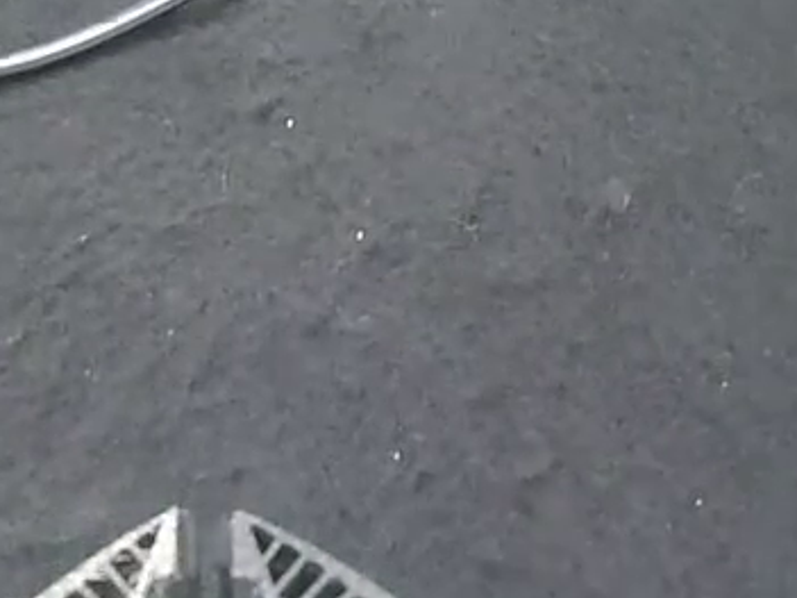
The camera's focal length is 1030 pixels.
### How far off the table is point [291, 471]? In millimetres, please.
approx. 0 mm

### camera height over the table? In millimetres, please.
approx. 184 mm

